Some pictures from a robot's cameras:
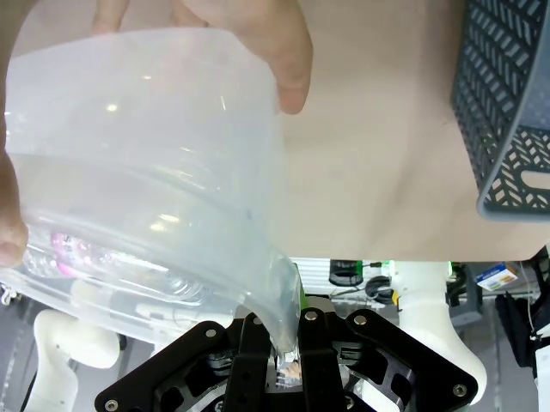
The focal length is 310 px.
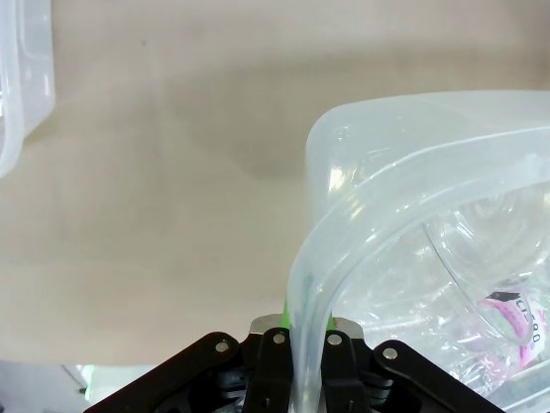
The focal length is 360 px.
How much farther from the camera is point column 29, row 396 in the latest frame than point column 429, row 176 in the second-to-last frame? 132.6 centimeters.
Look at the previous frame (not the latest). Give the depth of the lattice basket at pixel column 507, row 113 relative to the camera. 14.2 centimeters.
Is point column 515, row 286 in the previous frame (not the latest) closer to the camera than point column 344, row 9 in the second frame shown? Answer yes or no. No.
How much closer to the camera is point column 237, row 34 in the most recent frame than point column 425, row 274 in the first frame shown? 34.3 centimeters.
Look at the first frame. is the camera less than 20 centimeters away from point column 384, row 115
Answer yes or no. No.
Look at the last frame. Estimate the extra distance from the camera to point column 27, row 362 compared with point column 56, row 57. 13.2 centimeters.
